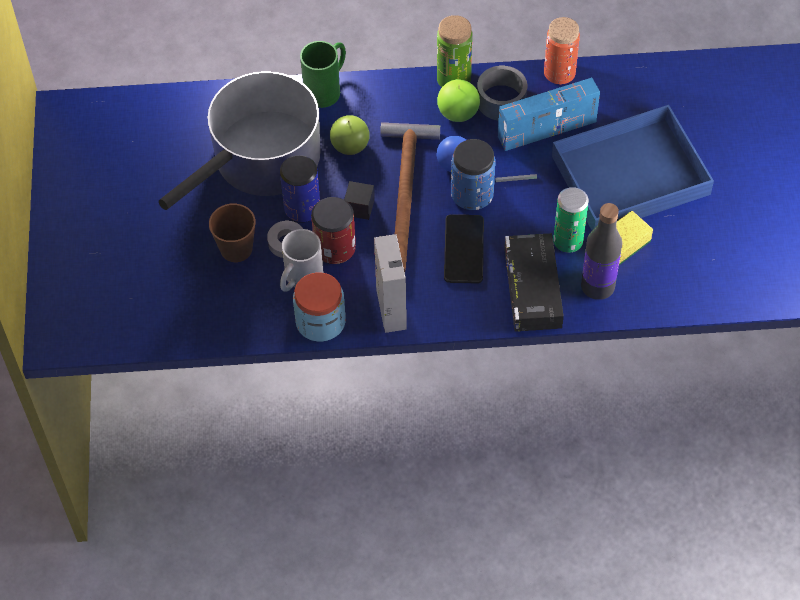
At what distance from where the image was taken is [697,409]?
3787mm

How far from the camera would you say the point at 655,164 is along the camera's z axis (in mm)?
3274

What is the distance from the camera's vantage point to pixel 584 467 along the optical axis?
3718mm

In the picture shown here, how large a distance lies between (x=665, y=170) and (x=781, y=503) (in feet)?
2.709

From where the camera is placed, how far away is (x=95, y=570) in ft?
11.846

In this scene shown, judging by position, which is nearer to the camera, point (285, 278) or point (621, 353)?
point (285, 278)

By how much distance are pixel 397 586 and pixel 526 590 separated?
0.259 meters

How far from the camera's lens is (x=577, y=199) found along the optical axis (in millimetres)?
3076

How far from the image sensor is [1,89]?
3043mm

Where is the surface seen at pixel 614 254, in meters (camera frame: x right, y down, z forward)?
(0.362, -0.077, 3.010)

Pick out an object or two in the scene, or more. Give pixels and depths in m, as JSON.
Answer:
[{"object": "mug", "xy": [300, 257], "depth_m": 3.174}, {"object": "hammer", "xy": [407, 173], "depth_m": 3.243}]

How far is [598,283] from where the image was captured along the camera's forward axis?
10.109 feet

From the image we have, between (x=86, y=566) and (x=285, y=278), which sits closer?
(x=285, y=278)

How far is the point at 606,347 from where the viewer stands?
387.0 centimetres

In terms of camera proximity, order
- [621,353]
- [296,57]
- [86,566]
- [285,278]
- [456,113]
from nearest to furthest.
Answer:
[285,278] → [456,113] → [86,566] → [621,353] → [296,57]

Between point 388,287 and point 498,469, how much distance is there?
865 millimetres

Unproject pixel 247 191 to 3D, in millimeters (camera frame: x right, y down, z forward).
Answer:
(-278, -198, 3250)

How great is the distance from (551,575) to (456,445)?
349 millimetres
